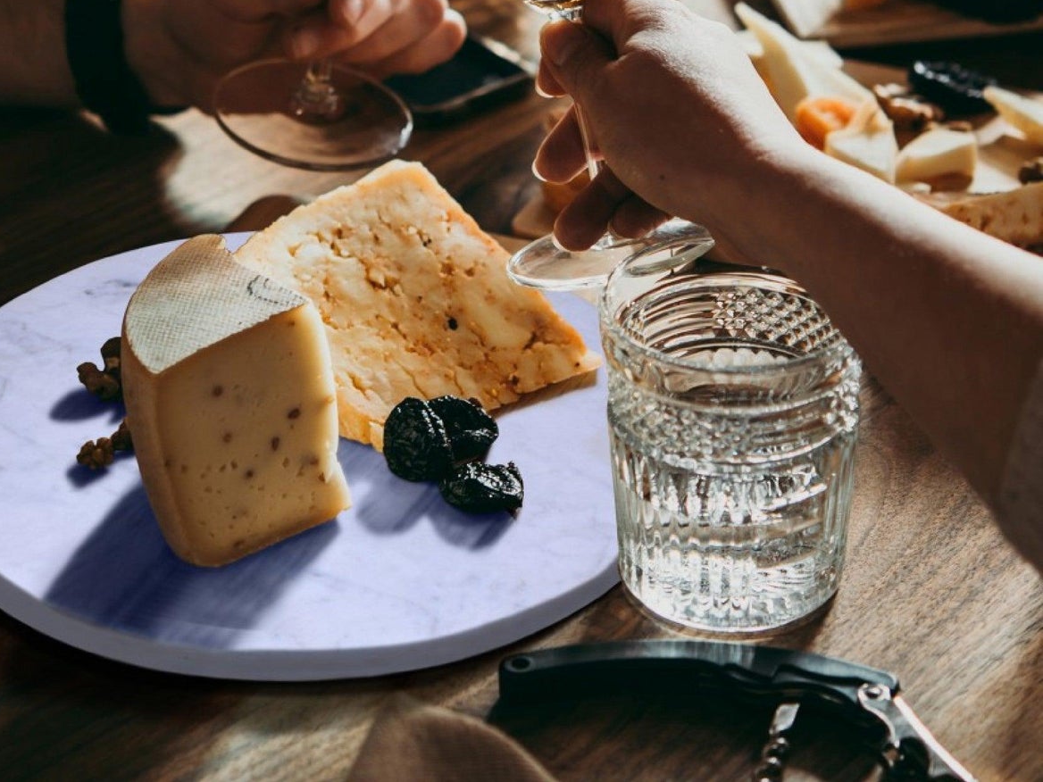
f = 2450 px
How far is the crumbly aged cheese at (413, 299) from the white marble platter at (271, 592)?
15.6cm
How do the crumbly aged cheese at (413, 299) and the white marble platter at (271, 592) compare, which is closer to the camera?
the white marble platter
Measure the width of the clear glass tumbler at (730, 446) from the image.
7.6cm
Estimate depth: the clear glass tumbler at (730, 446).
75.2cm
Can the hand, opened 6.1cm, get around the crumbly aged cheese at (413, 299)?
nope
